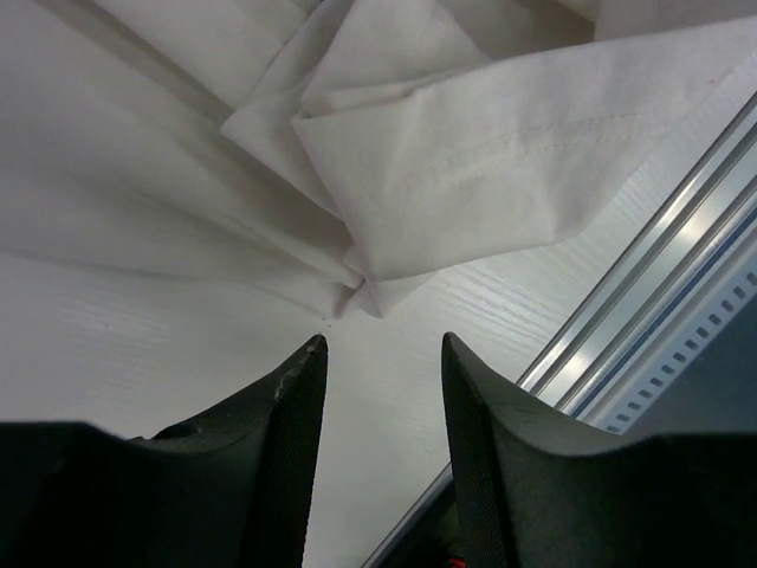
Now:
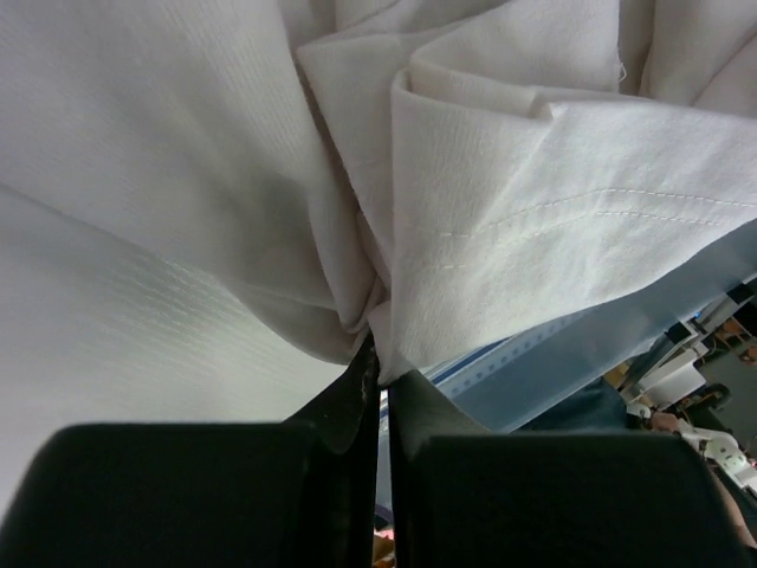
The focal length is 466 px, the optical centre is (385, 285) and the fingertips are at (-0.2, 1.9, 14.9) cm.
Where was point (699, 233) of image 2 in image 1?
[638, 146]
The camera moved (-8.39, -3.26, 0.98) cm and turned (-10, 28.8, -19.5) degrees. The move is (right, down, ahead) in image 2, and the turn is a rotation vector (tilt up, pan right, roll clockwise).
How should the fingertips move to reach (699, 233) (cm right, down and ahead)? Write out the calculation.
Same point in image 1: (638, 146)
Lens distortion: small
Without the rotation = (638, 146) rotated by (10, -28.8, 19.5) degrees = (432, 128)
Parallax in x = 432 - 699 = -267 px
Pixels from centre = 432 - 385 = 47 px
Depth = (focal length * move right - pixels from centre * move ahead) / parallax = (466 * (-8.39) - 47 * 0.98) / (-267) = (-3909.74 - 46.06) / (-267) = -3955.8 / (-267) = 14.8 cm
Right of the camera = (x - centre x) * depth / focal length = (699 - 385) * 14.8 / 466 = 10.0 cm
Down from the camera = (y - centre y) * depth / focal length = (233 - 285) * 14.8 / 466 = -1.7 cm
Offset = (right, down, depth) - fingertips = (10.0, -1.7, 14.8) - (-0.2, 1.9, 14.9) = (10.2, -3.6, -0.1) cm
Between the fingers? no
